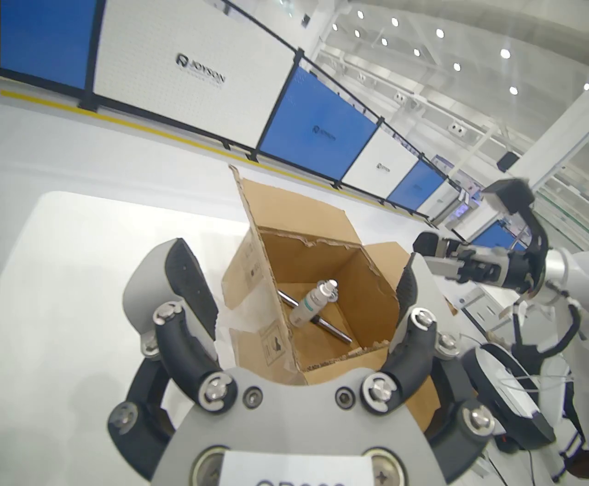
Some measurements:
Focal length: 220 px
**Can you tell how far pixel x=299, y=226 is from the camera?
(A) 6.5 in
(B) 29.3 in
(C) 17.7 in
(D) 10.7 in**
C

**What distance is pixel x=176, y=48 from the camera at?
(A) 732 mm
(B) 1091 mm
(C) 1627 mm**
C

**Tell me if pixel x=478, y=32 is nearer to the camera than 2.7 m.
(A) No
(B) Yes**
A

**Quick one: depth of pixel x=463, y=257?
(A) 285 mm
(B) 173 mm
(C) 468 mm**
A

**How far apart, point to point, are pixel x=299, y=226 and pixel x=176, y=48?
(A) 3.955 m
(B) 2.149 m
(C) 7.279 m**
B

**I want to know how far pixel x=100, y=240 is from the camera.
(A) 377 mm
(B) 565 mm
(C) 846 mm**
A

